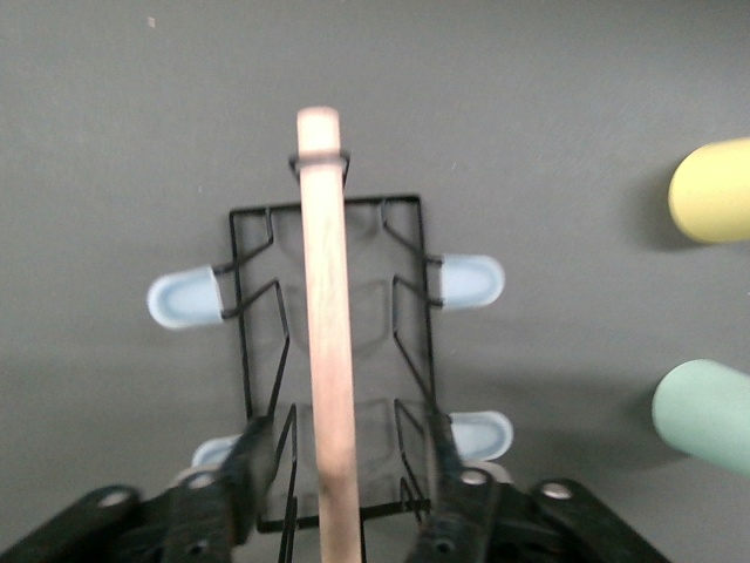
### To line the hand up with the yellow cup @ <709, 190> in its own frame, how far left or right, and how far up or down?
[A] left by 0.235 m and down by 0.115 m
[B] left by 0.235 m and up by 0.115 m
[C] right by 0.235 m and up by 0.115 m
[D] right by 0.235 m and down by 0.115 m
C

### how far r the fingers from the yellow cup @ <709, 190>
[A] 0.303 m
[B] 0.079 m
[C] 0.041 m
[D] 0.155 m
A

